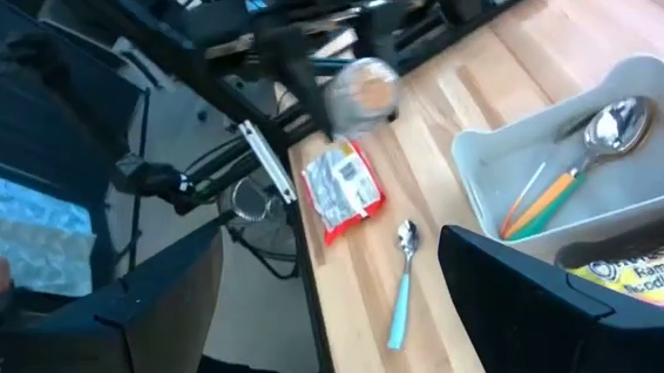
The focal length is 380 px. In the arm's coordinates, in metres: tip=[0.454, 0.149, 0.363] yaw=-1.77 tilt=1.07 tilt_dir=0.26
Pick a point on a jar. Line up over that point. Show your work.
Jar: at (360, 90)
Spot straight below the gripper: (558, 360)
Offset right in the image ~ -0.018 m
Offset up in the image ~ 0.118 m
Image right, in the arm's axes = (cos(yaw), sin(yaw)) = (cos(-1.77), sin(-1.77)) = (-0.198, -0.980)
Image up, in the arm's axes = (-sin(yaw), cos(yaw)) = (0.980, -0.198)
Move = offset right * image right + offset up * image up = -0.018 * (-0.198, -0.980) + 0.118 * (0.980, -0.198) = (0.119, -0.006) m
Target = tip + move = (0.454, 0.149) + (0.119, -0.006) = (0.573, 0.143) m
Length of the move = sqrt(0.119**2 + (-0.006)**2) = 0.119 m
Lined up already (within 0.02 m)? 0.119 >= 0.02, so no
